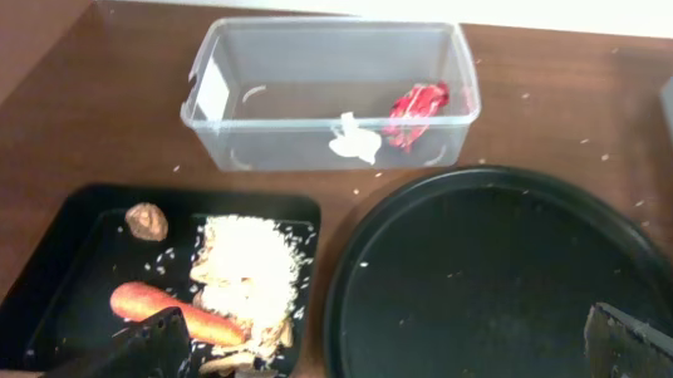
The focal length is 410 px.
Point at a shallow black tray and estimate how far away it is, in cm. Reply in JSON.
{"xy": [487, 253], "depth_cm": 43.9}
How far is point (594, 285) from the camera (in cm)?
42.2
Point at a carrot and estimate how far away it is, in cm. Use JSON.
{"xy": [139, 300], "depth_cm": 36.5}
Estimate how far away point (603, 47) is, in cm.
66.1
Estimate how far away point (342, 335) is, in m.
0.383
